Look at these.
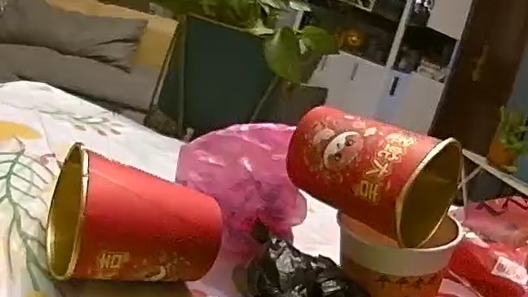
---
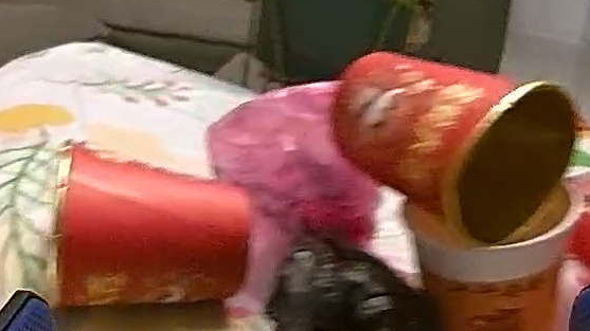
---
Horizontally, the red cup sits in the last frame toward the right.
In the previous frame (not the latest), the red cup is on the left.
